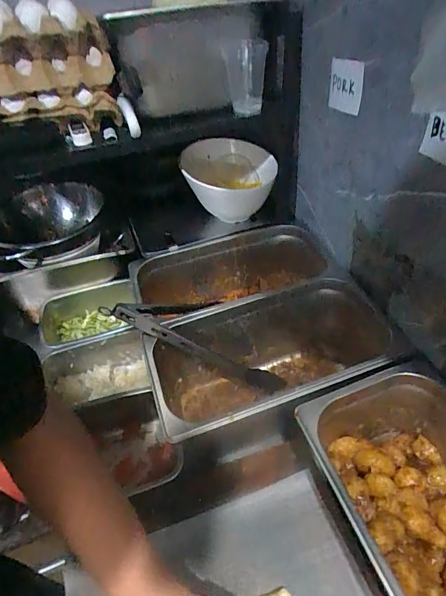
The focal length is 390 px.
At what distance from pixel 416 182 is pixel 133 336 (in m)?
0.453

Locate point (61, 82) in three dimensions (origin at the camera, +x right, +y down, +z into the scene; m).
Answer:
(-0.222, -0.297, 0.541)

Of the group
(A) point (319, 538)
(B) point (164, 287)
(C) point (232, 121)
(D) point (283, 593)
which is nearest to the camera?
(D) point (283, 593)

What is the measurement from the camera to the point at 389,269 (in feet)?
1.658

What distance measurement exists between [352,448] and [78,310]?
526mm

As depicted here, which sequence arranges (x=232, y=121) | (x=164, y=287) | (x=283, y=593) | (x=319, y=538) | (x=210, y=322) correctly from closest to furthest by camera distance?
(x=283, y=593)
(x=319, y=538)
(x=210, y=322)
(x=232, y=121)
(x=164, y=287)

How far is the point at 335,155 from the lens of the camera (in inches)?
22.96

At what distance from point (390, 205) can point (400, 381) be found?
207 mm

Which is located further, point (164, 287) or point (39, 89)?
point (164, 287)

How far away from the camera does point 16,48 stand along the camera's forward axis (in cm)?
50.9

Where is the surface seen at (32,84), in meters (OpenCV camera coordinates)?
(-0.262, -0.293, 0.539)

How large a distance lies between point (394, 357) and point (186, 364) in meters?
0.287

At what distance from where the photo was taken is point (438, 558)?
1.322 ft

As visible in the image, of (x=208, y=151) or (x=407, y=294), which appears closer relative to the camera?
(x=407, y=294)

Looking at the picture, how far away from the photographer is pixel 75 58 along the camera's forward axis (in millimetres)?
530

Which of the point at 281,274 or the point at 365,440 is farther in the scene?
the point at 281,274

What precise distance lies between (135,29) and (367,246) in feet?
1.451

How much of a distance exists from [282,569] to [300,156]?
570mm

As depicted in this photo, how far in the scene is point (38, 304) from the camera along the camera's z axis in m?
0.713

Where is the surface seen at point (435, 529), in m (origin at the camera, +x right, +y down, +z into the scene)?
(0.222, 0.242, 0.411)

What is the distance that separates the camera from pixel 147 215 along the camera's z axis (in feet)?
2.751

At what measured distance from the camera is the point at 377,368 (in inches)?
18.57

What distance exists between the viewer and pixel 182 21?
50.8cm
